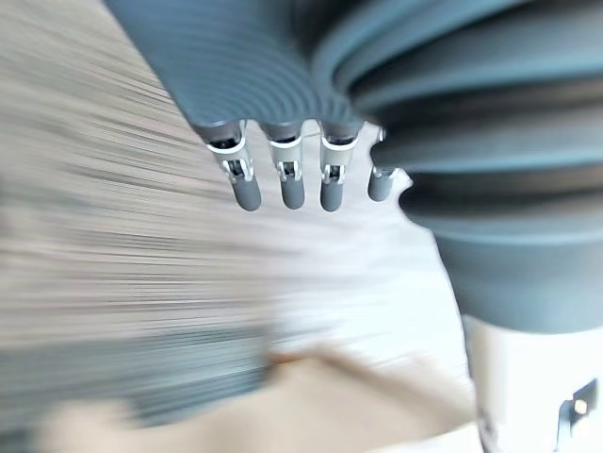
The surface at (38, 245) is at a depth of 22.0 cm.
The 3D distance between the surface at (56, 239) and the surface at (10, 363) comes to 10.4 cm.
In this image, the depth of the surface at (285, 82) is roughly 7.3 cm.
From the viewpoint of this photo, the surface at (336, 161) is 14.6 cm away.
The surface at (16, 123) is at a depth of 20.0 cm.
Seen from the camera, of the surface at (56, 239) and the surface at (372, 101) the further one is the surface at (56, 239).
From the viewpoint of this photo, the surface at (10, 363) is 22.1 cm away.
